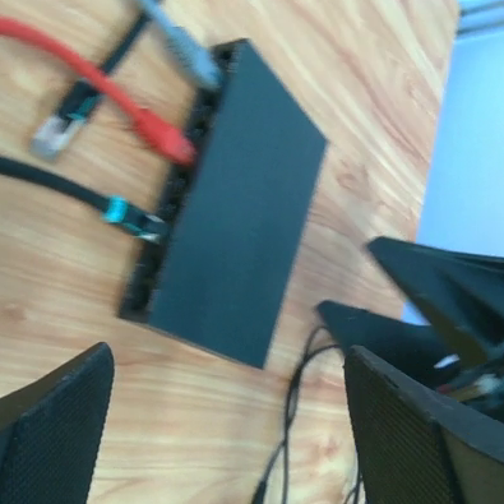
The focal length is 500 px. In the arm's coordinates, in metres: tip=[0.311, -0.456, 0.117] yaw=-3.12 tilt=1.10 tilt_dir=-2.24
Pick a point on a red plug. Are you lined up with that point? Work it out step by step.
Red plug: pixel (167, 135)
Spot straight below the gripper: (38, 326)
Gap right in the image ≈ 0.058 m
Gap up in the image ≈ 0.088 m
Image right, in the arm's axes = (cos(yaw), sin(yaw)) = (cos(-3.12), sin(-3.12)) = (-1.000, -0.022)
Image up, in the arm's axes = (-sin(yaw), cos(yaw)) = (0.022, -1.000)
Move = gap right × image right + gap up × image up = 0.058 × (-1.000, -0.022) + 0.088 × (0.022, -1.000) = (-0.056, -0.089) m
Target = tip + move = (0.311, -0.456) + (-0.056, -0.089) = (0.255, -0.545) m
Distance to move = √((-0.056)² + (-0.089)²) = 0.105 m
Lined up (within 0.02 m)? 0.105 ≥ 0.02, so no
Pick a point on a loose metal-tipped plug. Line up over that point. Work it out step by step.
Loose metal-tipped plug: pixel (58, 129)
Spot straight below the gripper: (38, 326)
Gap right in the image ≈ 0.004 m
Gap up in the image ≈ 0.082 m
Image right, in the arm's axes = (cos(yaw), sin(yaw)) = (cos(-3.12), sin(-3.12)) = (-1.000, -0.022)
Image up, in the arm's axes = (-sin(yaw), cos(yaw)) = (0.022, -1.000)
Move = gap right × image right + gap up × image up = 0.004 × (-1.000, -0.022) + 0.082 × (0.022, -1.000) = (-0.002, -0.082) m
Target = tip + move = (0.311, -0.456) + (-0.002, -0.082) = (0.309, -0.538) m
Distance to move = √((-0.002)² + (-0.082)²) = 0.082 m
Lined up before the move (within 0.02 m)? 0.082 ≥ 0.02, so no
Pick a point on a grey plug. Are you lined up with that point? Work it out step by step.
Grey plug: pixel (186, 61)
Spot straight below the gripper: (38, 326)
Gap right in the image ≈ 0.070 m
Gap up in the image ≈ 0.126 m
Image right, in the arm's axes = (cos(yaw), sin(yaw)) = (cos(-3.12), sin(-3.12)) = (-1.000, -0.022)
Image up, in the arm's axes = (-sin(yaw), cos(yaw)) = (0.022, -1.000)
Move = gap right × image right + gap up × image up = 0.070 × (-1.000, -0.022) + 0.126 × (0.022, -1.000) = (-0.067, -0.128) m
Target = tip + move = (0.311, -0.456) + (-0.067, -0.128) = (0.244, -0.584) m
Distance to move = √((-0.067)² + (-0.128)²) = 0.144 m
Lined up (within 0.02 m)? 0.144 ≥ 0.02, so no
